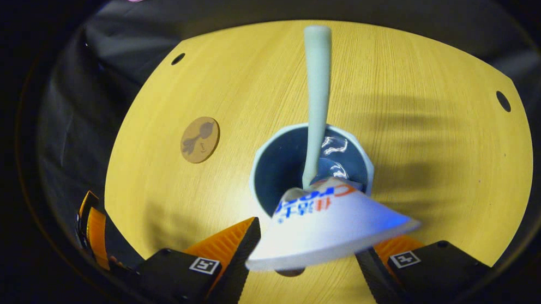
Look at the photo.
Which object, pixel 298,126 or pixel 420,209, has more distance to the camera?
pixel 420,209
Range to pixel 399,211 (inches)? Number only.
6.5
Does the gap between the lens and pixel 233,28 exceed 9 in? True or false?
true
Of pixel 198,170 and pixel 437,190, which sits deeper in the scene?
pixel 198,170
